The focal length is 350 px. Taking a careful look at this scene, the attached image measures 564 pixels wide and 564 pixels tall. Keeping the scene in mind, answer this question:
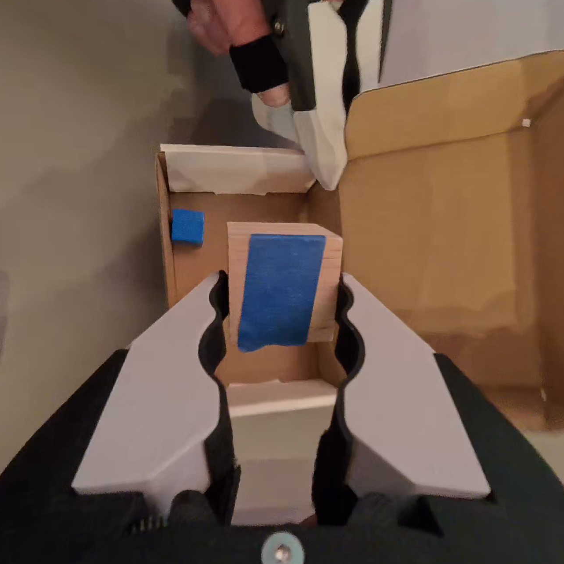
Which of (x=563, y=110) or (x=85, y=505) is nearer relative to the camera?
(x=85, y=505)

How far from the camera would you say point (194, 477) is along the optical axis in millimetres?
66

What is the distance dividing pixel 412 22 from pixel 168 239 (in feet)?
0.91

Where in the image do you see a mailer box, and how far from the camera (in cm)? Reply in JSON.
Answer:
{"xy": [237, 168], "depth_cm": 23.1}

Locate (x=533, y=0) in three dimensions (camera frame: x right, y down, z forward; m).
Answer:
(0.227, -0.252, 0.347)

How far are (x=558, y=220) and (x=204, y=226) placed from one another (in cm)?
20.7

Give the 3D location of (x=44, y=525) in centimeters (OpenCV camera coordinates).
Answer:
(-3.8, 3.9, 5.3)

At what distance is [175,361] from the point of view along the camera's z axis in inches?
3.44

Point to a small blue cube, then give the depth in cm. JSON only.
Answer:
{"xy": [187, 226], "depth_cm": 23.5}

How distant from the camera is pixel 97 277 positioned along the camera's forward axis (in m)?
0.24

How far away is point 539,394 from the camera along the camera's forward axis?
0.18 meters

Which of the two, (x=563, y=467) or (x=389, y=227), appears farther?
(x=563, y=467)

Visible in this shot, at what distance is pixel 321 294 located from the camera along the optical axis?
12.5 cm

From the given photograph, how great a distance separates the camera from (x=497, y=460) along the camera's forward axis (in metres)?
0.06

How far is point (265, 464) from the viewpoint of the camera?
0.25m

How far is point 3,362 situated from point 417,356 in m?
0.25

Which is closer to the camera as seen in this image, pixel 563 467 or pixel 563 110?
pixel 563 110

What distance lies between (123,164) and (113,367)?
0.676ft

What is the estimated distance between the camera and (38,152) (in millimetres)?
240
